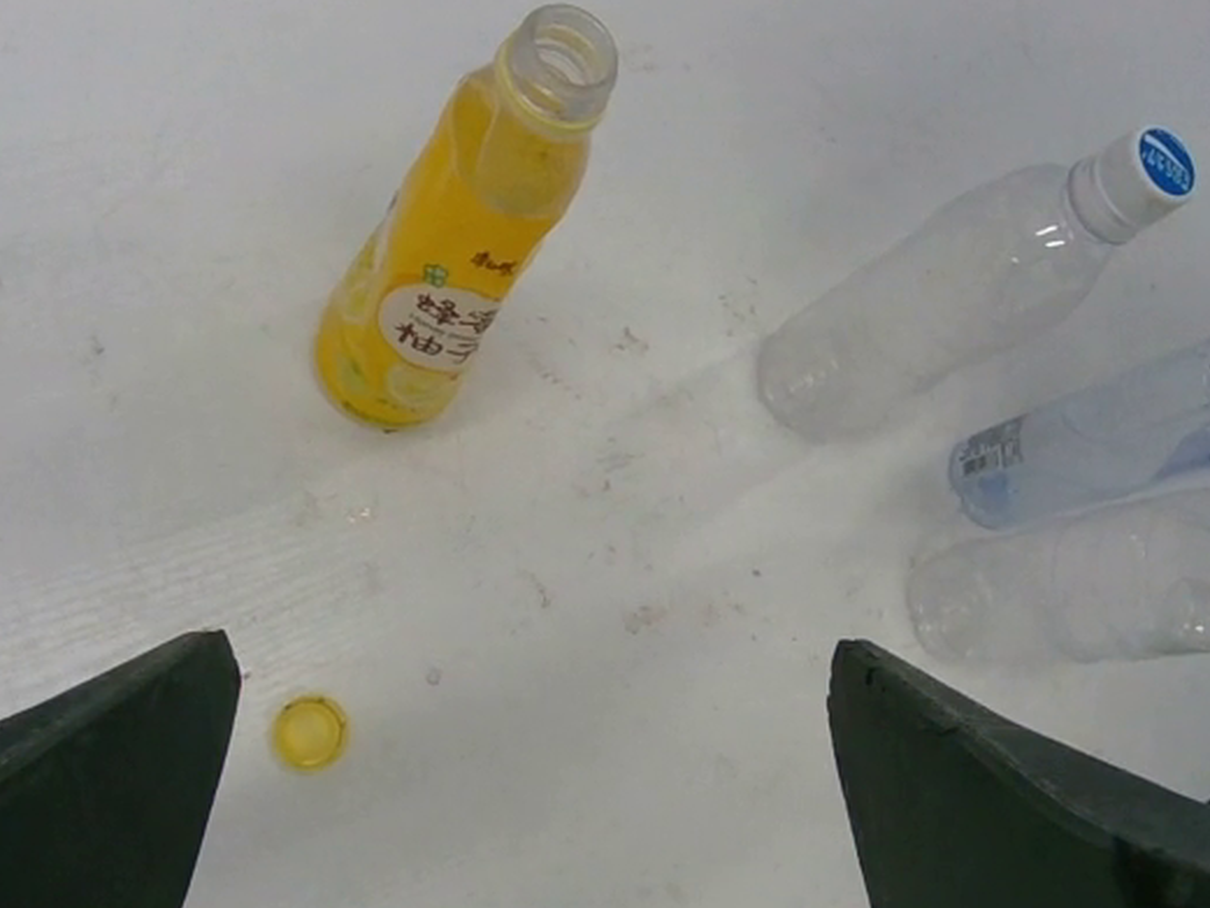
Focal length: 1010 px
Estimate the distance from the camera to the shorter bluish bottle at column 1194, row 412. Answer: 41.3 cm
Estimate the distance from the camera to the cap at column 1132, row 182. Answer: 32.2 cm
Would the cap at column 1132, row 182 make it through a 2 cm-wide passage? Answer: No
